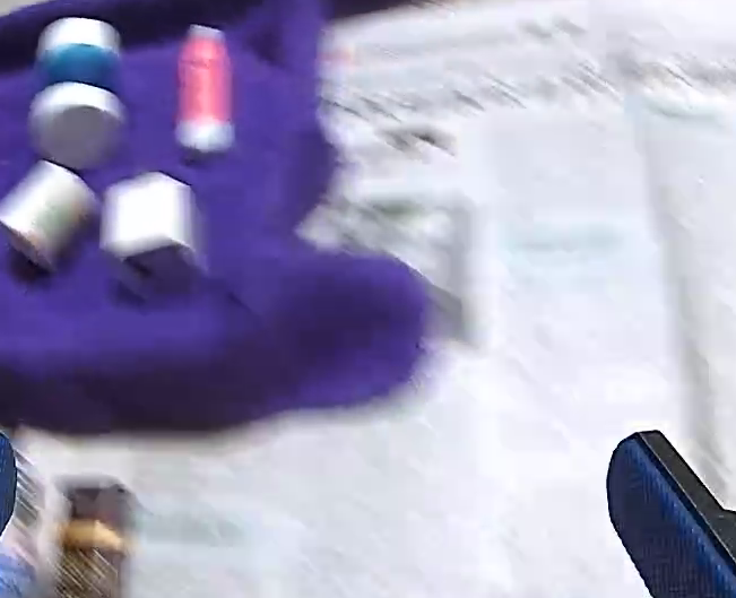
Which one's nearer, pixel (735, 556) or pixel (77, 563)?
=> Pixel (735, 556).
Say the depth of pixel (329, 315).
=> Approx. 19.8 centimeters.
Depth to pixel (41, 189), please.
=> Approx. 23.9 centimeters.
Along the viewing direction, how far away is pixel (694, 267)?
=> Approx. 20.8 centimeters.
